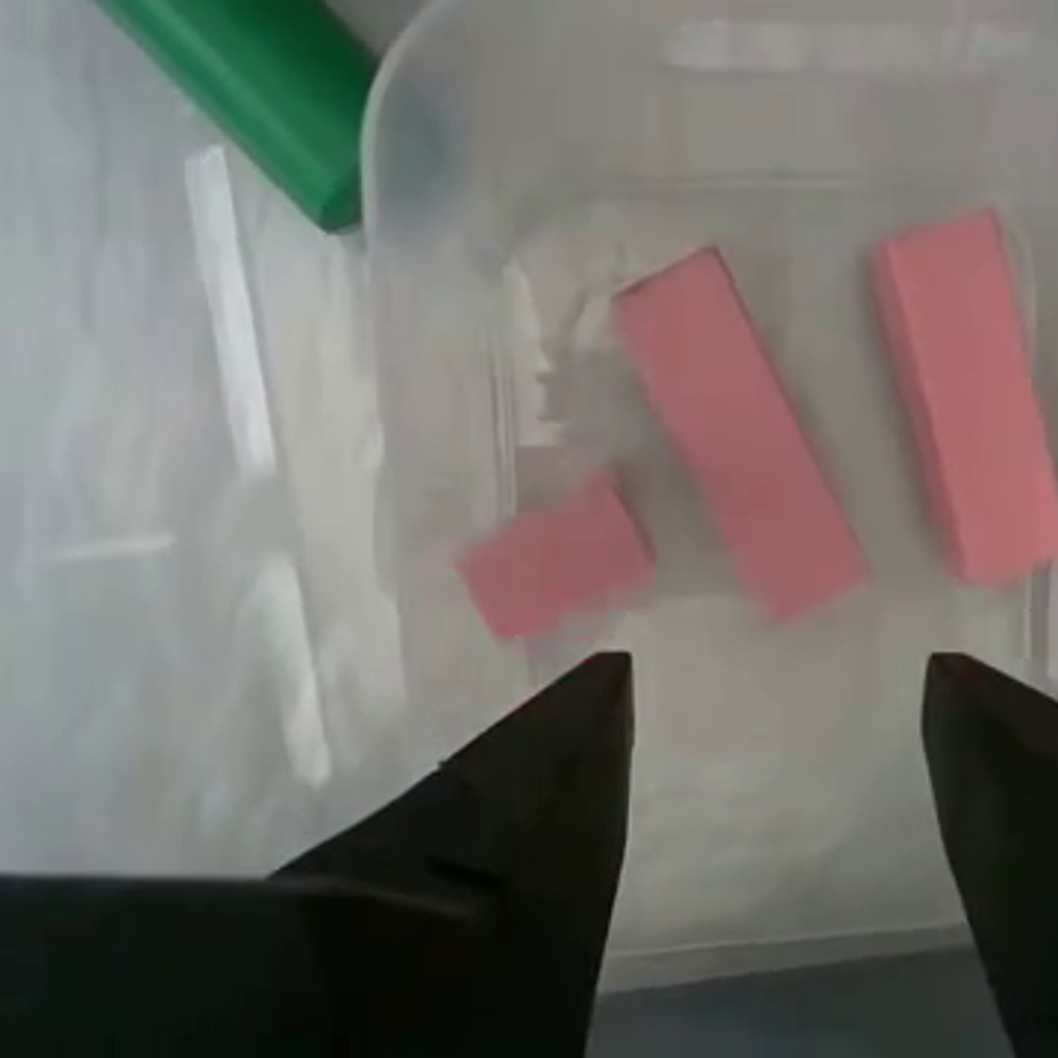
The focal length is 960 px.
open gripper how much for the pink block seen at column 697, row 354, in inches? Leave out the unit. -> 0.9
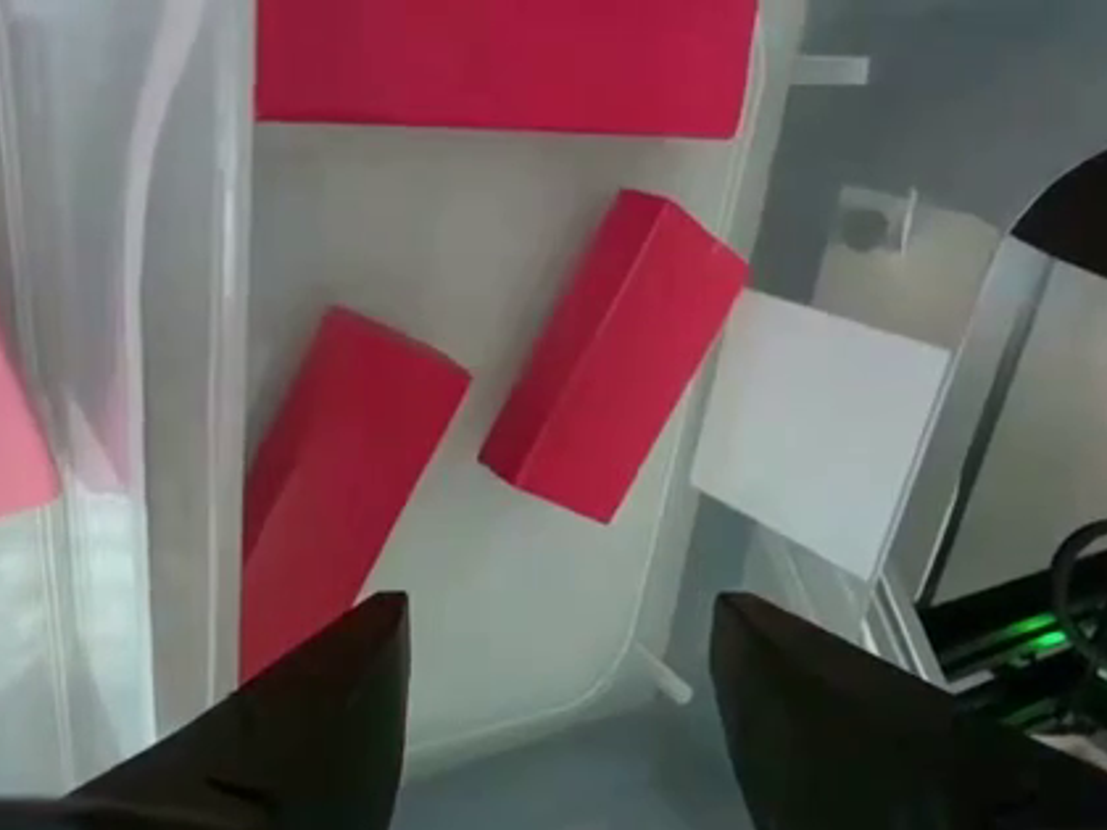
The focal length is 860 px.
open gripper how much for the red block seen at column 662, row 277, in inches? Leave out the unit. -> 1.2
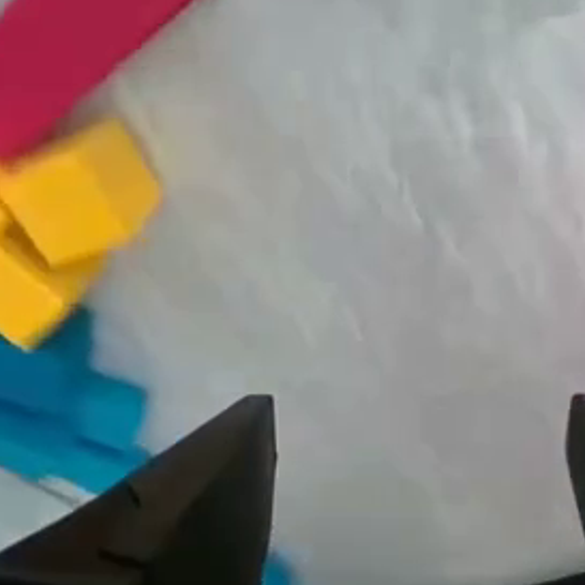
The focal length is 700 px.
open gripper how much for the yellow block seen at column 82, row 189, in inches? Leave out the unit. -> 1.6
